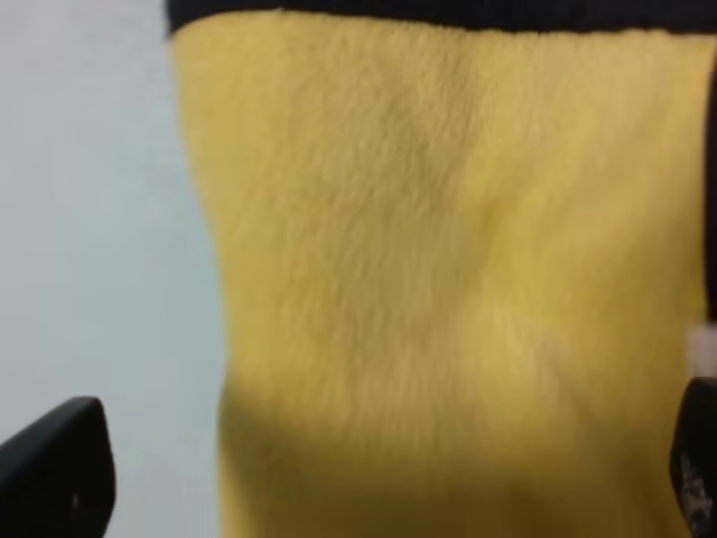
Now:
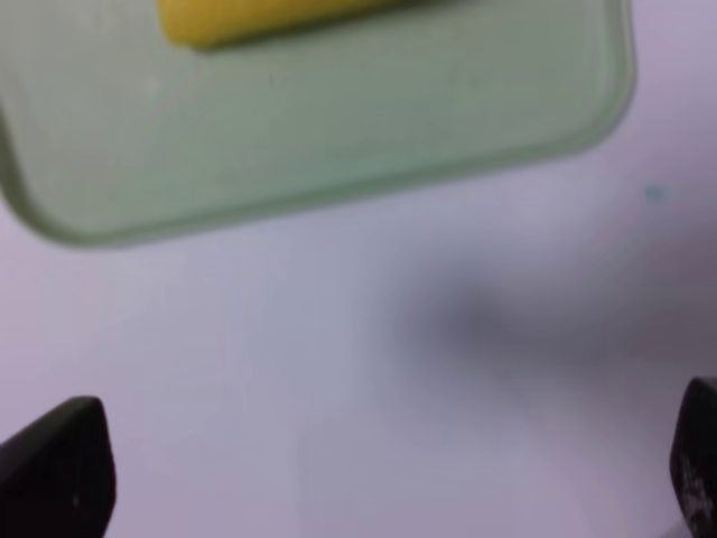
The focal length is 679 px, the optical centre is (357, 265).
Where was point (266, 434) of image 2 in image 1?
out of view
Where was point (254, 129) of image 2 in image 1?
out of view
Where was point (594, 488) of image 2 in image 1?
out of view
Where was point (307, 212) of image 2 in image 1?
out of view
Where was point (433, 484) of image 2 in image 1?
out of view
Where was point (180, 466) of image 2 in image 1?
out of view
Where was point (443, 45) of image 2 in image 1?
out of view
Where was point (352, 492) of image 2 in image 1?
out of view
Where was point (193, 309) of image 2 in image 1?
out of view
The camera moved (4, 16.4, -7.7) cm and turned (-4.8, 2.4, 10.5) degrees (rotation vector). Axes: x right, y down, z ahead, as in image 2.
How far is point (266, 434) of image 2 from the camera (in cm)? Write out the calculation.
Same point in image 1: out of view, so can't triangulate
Depth by eye: about 34.3 cm
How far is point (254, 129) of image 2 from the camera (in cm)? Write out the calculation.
Same point in image 1: out of view, so can't triangulate
Depth by eye: about 30.6 cm
